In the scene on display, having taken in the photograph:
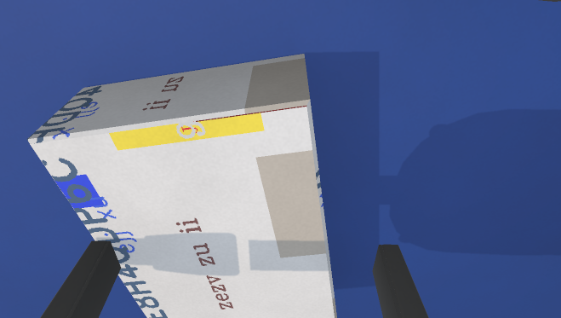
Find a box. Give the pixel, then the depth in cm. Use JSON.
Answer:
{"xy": [206, 204], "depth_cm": 8.5}

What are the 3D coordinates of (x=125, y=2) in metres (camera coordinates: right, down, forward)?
(-0.037, -0.037, 0.085)

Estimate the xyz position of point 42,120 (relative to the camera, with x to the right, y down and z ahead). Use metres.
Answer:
(-0.070, -0.011, 0.104)

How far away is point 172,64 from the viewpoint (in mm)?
94

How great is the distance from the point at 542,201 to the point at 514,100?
0.044 metres

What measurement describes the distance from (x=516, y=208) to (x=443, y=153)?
0.038m

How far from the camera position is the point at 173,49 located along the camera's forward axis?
9.2 cm

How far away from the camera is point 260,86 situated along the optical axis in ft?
0.258

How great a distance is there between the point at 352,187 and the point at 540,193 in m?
0.062

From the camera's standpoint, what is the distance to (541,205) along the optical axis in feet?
0.397

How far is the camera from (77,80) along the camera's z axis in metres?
0.097

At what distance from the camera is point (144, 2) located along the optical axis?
0.085m

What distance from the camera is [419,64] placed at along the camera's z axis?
0.093m

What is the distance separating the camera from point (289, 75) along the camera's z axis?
0.081 metres
